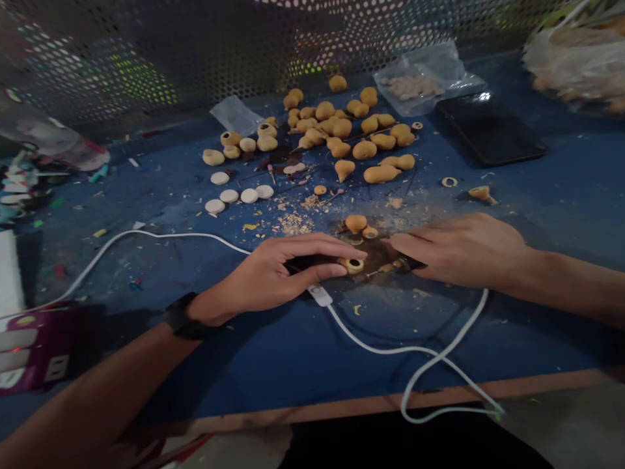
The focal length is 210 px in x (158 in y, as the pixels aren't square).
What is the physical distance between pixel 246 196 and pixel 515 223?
1.081 feet

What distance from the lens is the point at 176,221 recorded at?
0.987ft

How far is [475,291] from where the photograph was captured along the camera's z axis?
0.662 feet

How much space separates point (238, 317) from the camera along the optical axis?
8.84 inches

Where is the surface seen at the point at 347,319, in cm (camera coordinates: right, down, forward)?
(3.6, 11.6, 21.0)

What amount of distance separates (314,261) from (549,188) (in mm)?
301

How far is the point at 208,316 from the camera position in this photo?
0.18 m

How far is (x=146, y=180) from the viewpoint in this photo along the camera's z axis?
13.65 inches

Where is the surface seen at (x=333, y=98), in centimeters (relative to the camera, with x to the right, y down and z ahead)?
(3.7, -31.8, 36.9)

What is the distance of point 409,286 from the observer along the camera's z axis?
21.5 cm

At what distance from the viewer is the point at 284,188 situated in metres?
0.29

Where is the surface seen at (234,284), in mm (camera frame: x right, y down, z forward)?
(-69, 59, 183)

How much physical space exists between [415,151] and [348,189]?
0.12 metres

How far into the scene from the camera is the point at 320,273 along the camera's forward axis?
0.19 metres

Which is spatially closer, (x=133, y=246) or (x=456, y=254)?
(x=456, y=254)

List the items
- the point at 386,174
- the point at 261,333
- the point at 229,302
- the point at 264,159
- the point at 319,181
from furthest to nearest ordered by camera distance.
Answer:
1. the point at 264,159
2. the point at 319,181
3. the point at 386,174
4. the point at 261,333
5. the point at 229,302

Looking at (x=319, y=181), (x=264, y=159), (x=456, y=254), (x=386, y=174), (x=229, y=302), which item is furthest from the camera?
(x=264, y=159)

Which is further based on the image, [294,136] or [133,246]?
[294,136]

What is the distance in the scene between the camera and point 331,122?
29.5cm

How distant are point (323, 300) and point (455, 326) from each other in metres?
0.13

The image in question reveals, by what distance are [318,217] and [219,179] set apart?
0.17 metres

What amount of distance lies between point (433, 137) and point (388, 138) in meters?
0.07
